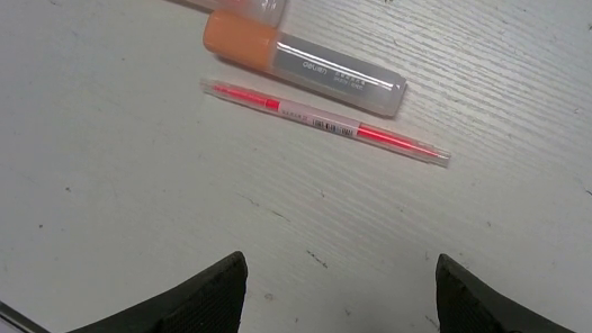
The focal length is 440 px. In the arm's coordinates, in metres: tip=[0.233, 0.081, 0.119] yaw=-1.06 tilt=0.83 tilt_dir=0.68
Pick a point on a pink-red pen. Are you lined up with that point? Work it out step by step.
Pink-red pen: pixel (296, 111)
Where the gripper would land if lowered vertically: (382, 228)
Error right in the picture ≈ -0.048 m
Error up in the picture ≈ 0.066 m
Picture right, in the arm's axes = (cos(yaw), sin(yaw)) = (cos(-1.06), sin(-1.06)) = (0.489, -0.872)
Picture up, in the arm's axes = (-sin(yaw), cos(yaw)) = (0.872, 0.489)
Move = error right × picture right + error up × picture up = -0.048 × (0.489, -0.872) + 0.066 × (0.872, 0.489) = (0.034, 0.074) m
Target = tip + move = (0.233, 0.081) + (0.034, 0.074) = (0.267, 0.155) m
Length of the move = √(0.034² + 0.074²) = 0.081 m
Lined up (within 0.02 m)? 0.081 ≥ 0.02, so no
